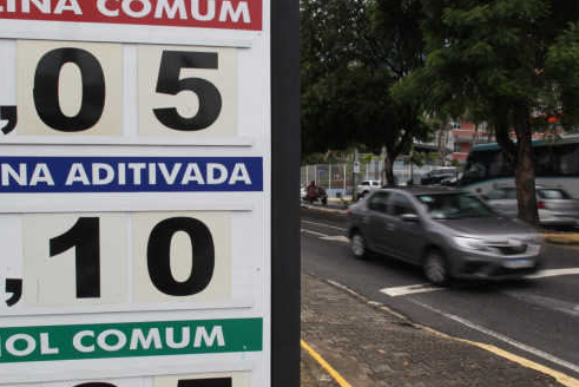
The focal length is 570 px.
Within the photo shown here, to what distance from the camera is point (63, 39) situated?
1502 mm

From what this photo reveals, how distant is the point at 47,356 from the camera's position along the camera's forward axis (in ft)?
4.86

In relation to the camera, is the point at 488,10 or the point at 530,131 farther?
the point at 530,131

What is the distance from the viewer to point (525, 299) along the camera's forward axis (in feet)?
27.4

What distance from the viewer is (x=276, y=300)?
5.38 feet

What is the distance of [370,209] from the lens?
1140 centimetres

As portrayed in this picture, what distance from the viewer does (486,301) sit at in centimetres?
826

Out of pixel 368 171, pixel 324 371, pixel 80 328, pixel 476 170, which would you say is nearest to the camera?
pixel 80 328

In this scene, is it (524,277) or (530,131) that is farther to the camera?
(530,131)

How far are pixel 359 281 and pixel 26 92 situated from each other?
8.61m

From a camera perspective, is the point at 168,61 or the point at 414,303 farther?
the point at 414,303

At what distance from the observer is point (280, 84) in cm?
165

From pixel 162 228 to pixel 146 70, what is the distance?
44 cm

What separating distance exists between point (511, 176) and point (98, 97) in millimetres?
21312

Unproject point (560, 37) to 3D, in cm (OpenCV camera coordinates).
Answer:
(582, -335, 1296)

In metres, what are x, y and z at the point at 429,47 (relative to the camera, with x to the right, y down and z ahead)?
(3.59, -3.75, 15.22)

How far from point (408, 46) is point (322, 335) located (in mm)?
14339

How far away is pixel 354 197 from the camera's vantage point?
36.2 meters

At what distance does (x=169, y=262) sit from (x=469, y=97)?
14.0 metres

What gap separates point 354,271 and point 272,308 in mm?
9031

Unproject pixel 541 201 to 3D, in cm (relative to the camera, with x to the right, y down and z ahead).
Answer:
(718, 24, 1689)

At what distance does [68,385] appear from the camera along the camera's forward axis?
4.91 ft

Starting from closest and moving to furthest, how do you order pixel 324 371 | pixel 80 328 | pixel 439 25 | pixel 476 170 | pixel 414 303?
pixel 80 328
pixel 324 371
pixel 414 303
pixel 439 25
pixel 476 170
